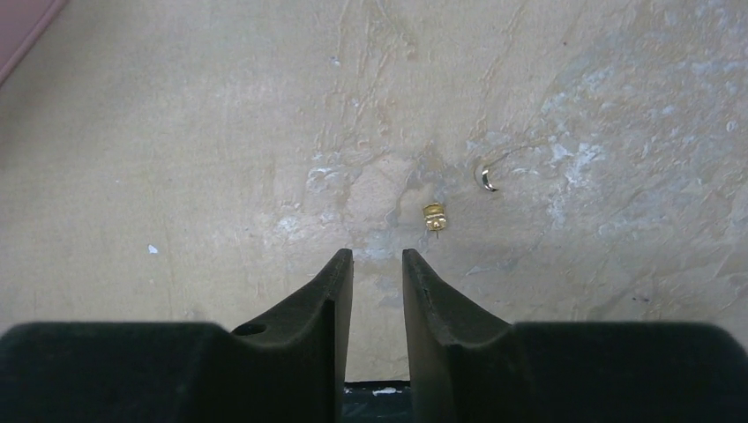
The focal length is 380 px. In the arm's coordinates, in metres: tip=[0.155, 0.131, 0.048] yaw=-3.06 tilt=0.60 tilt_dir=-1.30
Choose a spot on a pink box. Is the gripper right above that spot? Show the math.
Pink box: pixel (24, 31)
Going straight down, the gripper lands at: (388, 222)
Offset right in the image ≈ -0.160 m
Offset up in the image ≈ 0.087 m
Image right, in the arm's axes = (cos(yaw), sin(yaw)) = (cos(-3.06), sin(-3.06)) = (-0.997, -0.082)
Image up, in the arm's axes = (-sin(yaw), cos(yaw)) = (0.082, -0.997)
Move = offset right · image right + offset up · image up = -0.160 · (-0.997, -0.082) + 0.087 · (0.082, -0.997) = (0.167, -0.074) m
Target = tip + move = (0.155, 0.131) + (0.167, -0.074) = (0.322, 0.057) m
Length of the move = √(0.167² + (-0.074)²) = 0.183 m
Lined up (within 0.02 m)? 0.183 ≥ 0.02, so no
